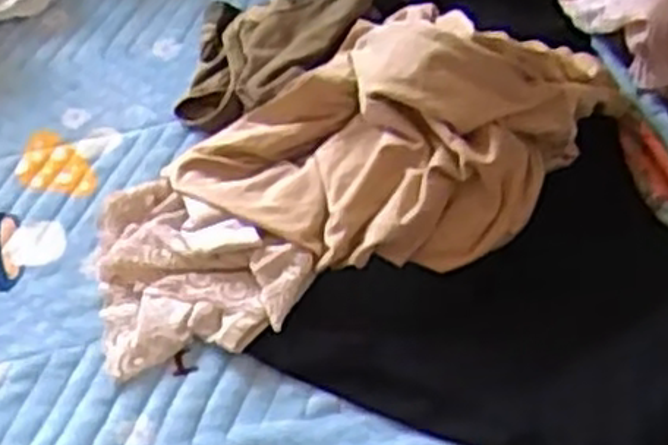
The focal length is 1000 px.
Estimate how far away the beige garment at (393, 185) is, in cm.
64.1
